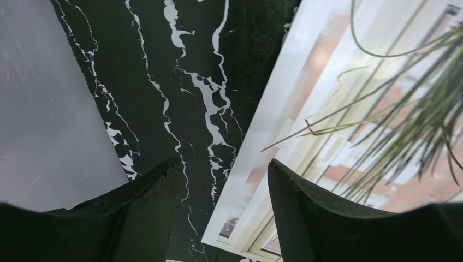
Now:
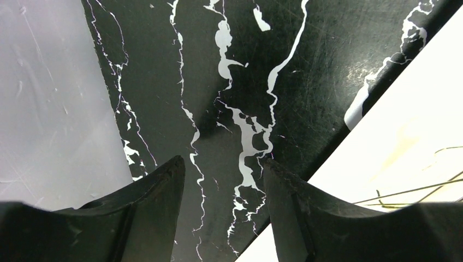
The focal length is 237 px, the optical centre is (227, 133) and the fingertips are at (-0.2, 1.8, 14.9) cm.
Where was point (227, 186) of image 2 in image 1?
[201, 148]
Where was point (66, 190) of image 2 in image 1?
[60, 170]
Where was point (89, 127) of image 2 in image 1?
[73, 113]
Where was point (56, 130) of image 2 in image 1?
[44, 115]
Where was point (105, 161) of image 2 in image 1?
[91, 145]
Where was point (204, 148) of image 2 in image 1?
[175, 114]
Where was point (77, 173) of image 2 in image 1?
[68, 154]
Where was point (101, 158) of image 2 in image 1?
[88, 141]
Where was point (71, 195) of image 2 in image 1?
[65, 174]
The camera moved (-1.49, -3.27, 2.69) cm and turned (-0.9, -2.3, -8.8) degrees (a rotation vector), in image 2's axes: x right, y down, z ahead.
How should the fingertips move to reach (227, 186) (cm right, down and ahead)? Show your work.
Same point in image 1: (201, 148)
Lens distortion: small
Without the rotation = (201, 148) rotated by (0.9, 2.3, 8.8) degrees = (209, 141)
Shift in y = 141 - 186 = -45 px
Pixels from centre = 141 - 133 = 8 px
Depth = (focal length · move down - pixels from centre · move ahead) / shift = (237 · (-3.27) - 8 · 2.69) / (-45) = (-774.99 - 21.52) / (-45) = -796.51 / (-45) = 17.7 cm
Right of the camera = (x - centre x) · depth / focal length = (227 - 227) · 17.7 / 237 = 0.0 cm
Down from the camera = (y - centre y) · depth / focal length = (186 - 133) · 17.7 / 237 = 4.0 cm
Offset = (right, down, depth) - fingertips = (0.0, 4.0, 17.7) - (-0.2, 1.8, 14.9) = (0.2, 2.2, 2.8) cm
Between the fingers? no
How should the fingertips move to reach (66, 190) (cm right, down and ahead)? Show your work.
Same point in image 1: (60, 170)
Lens distortion: small
Without the rotation = (60, 170) rotated by (0.9, 2.3, 8.8) degrees = (71, 141)
Shift in y = 141 - 190 = -49 px
Pixels from centre = 141 - 133 = 8 px
Depth = (focal length · move down - pixels from centre · move ahead) / shift = (237 · (-3.27) - 8 · 2.69) / (-49) = (-774.99 - 21.52) / (-49) = -796.51 / (-49) = 16.3 cm
Right of the camera ≈ -11.3 cm
Down from the camera ≈ 4.0 cm
Offset = (right, down, depth) - fingertips = (-11.3, 4.0, 16.3) - (-0.2, 1.8, 14.9) = (-11.1, 2.2, 1.4) cm
Between the fingers? no
